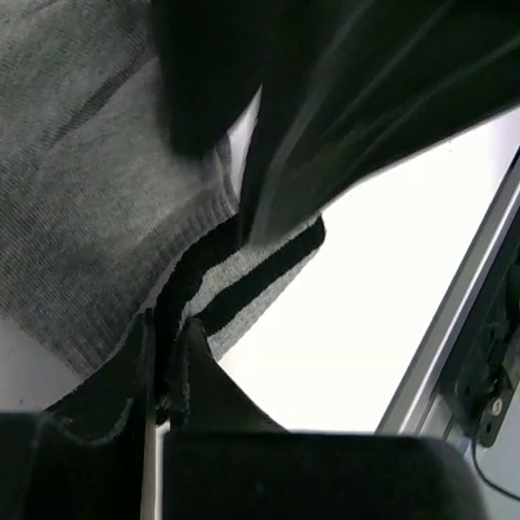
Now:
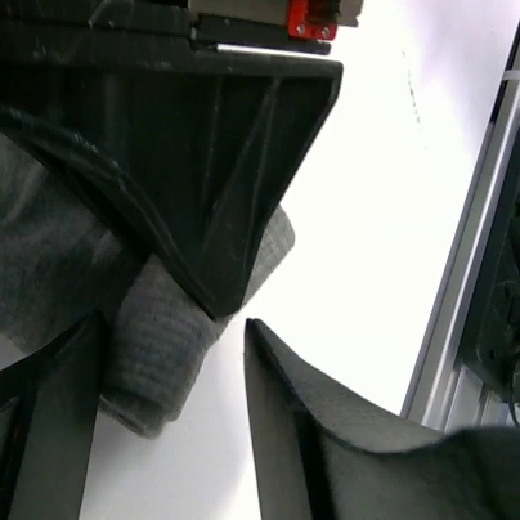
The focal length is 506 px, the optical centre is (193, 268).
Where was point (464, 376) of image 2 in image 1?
[437, 405]
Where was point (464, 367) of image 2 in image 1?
[439, 397]
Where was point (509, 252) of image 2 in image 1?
[502, 297]
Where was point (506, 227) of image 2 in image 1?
[504, 272]
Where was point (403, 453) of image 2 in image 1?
on the gripper
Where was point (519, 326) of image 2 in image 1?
[496, 368]
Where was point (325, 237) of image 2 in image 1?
[344, 247]
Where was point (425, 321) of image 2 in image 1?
[415, 346]
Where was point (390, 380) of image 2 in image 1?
[373, 397]
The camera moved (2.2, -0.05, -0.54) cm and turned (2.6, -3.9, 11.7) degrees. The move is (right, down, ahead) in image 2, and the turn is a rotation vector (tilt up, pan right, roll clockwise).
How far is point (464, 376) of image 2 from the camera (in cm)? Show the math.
Same point in image 1: (437, 405)
Lens distortion: small
Without the rotation = (437, 405) rotated by (-2.6, 3.9, -11.7) degrees = (511, 377)
Shift in x = 511 − 464 = 47 px
Pixels from centre = 511 − 193 = 318 px
Depth = (focal length × move right − pixels from centre × move ahead) / shift = (506 × 2.2 − 318 × (-0.54)) / 47 = (1113.2 − (-171.72)) / 47 = 1284.92 / 47 = 27.3 cm
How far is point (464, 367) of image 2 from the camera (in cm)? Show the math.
Same point in image 1: (439, 397)
Lens distortion: small
Without the rotation = (439, 397) rotated by (-2.6, 3.9, -11.7) degrees = (511, 368)
Shift in x = 511 − 464 = 47 px
Pixels from centre = 511 − 193 = 318 px
Depth = (focal length × move right − pixels from centre × move ahead) / shift = (506 × 2.2 − 318 × (-0.54)) / 47 = (1113.2 − (-171.72)) / 47 = 1284.92 / 47 = 27.3 cm
